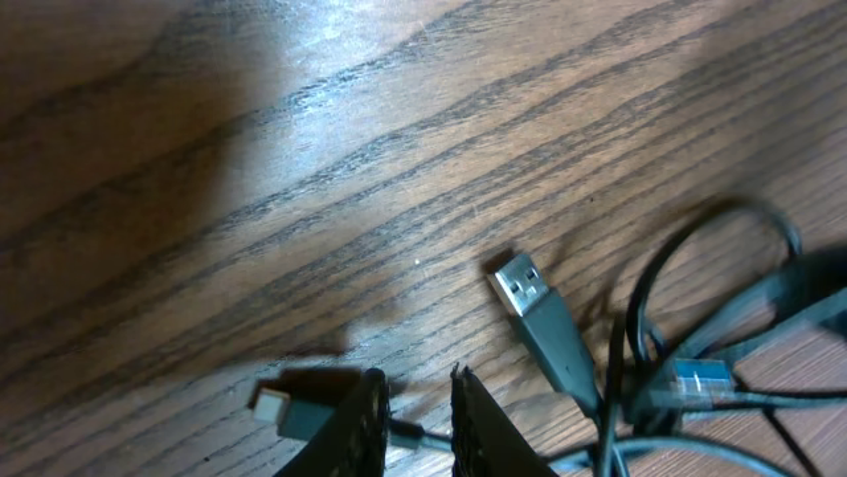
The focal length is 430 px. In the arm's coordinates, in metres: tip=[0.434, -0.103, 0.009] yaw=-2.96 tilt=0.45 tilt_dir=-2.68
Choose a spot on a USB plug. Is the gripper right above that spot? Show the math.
USB plug: at (543, 312)
Spot straight below the gripper: (393, 351)
Gap right in the image ≈ 0.036 m
Gap up in the image ≈ 0.010 m
Image right, in the arm's axes = (cos(yaw), sin(yaw)) = (cos(-2.96), sin(-2.96)) = (-0.984, -0.181)
Image up, in the arm's axes = (-sin(yaw), cos(yaw)) = (0.181, -0.984)
Move = gap right × image right + gap up × image up = 0.036 × (-0.984, -0.181) + 0.010 × (0.181, -0.984) = (-0.034, -0.016) m
New position = tip + move = (0.434, -0.103) + (-0.034, -0.016) = (0.400, -0.119) m
Distance to move = √((-0.034)² + (-0.016)²) = 0.038 m
Lined up (within 0.02 m)? 0.038 ≥ 0.02, so no
